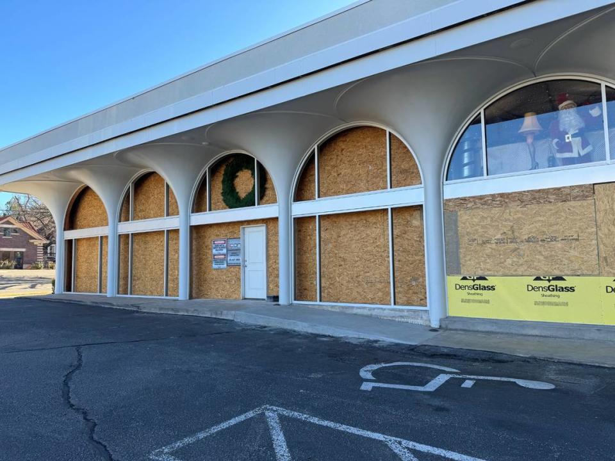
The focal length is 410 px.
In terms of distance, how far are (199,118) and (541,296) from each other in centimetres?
921

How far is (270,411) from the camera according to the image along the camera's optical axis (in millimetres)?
4141

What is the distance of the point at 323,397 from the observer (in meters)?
4.57

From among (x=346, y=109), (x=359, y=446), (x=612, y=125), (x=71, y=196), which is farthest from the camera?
(x=71, y=196)

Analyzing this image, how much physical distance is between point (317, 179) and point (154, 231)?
290 inches

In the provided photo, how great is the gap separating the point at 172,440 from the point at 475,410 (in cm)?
291

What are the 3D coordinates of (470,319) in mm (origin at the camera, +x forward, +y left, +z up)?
(8617, -3393, -1860)

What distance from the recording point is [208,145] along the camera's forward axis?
42.3 ft

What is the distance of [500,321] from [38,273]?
45.2 metres

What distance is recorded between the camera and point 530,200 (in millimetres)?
8258

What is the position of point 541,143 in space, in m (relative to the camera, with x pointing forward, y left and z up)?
(8.30, -4.68, 1.74)

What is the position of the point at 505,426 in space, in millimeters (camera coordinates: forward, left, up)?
(3768, -1804, -1787)

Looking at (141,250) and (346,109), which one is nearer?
(346,109)

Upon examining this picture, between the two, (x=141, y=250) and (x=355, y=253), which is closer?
(x=355, y=253)

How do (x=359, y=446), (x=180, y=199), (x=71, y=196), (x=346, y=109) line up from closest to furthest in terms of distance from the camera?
1. (x=359, y=446)
2. (x=346, y=109)
3. (x=180, y=199)
4. (x=71, y=196)

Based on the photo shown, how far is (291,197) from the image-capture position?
1175 centimetres

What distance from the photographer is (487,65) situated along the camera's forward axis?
787cm

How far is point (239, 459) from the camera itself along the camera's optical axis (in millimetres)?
3168

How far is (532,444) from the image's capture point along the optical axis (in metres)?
3.40

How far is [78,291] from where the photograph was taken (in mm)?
18516

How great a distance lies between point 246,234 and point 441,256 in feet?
20.9

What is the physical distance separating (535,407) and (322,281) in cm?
735

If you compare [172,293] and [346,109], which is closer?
[346,109]
